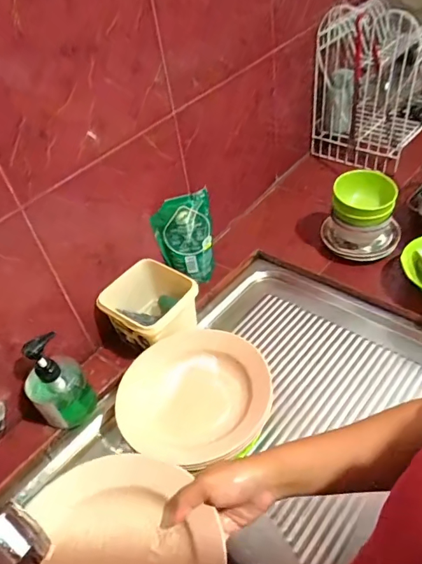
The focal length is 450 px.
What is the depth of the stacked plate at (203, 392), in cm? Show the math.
Edges: (115, 400), (273, 400)
True size ≈ 23.8 cm
Apparent size = 273 - 115 = 158 px
Depth = focal length · true size / apparent size = 450 · 23.8 / 158 = 67.8 cm
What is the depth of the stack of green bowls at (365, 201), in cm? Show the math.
Edges: (331, 198), (397, 198)
True size ≈ 12.0 cm
Apparent size = 397 - 331 = 66 px
Depth = focal length · true size / apparent size = 450 · 12.0 / 66 = 81.8 cm
